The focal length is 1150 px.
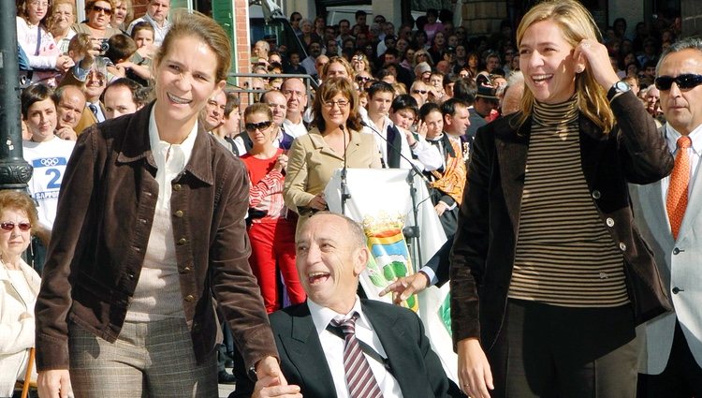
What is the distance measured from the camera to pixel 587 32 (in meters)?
3.77

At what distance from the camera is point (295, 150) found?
7.82m

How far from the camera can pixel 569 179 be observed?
3734mm

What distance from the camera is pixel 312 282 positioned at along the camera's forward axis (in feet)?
13.9

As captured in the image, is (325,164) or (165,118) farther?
(325,164)

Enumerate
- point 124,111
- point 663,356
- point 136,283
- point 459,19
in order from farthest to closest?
point 459,19 → point 124,111 → point 663,356 → point 136,283

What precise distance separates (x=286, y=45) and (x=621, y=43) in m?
6.28

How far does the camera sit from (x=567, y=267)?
3.70 m

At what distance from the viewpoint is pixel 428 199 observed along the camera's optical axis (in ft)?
24.7

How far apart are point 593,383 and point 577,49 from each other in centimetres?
106

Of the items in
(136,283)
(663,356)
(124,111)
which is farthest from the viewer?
(124,111)

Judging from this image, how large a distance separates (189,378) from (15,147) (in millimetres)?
3112

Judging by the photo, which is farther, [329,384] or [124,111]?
[124,111]

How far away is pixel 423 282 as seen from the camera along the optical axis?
13.7ft

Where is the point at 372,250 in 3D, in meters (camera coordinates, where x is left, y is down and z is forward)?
(-0.13, 0.33, 7.30)

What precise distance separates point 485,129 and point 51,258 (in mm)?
1478

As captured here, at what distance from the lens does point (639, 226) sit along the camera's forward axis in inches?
177

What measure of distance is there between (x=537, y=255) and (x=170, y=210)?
46.9 inches

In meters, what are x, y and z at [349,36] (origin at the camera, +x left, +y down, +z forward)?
(0.03, -3.25, 23.11)

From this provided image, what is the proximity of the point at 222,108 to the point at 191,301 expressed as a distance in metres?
5.15

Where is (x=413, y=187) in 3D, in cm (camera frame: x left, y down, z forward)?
(-41, -7, 752)

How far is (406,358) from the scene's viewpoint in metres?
4.14

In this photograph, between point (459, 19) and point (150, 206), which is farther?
point (459, 19)
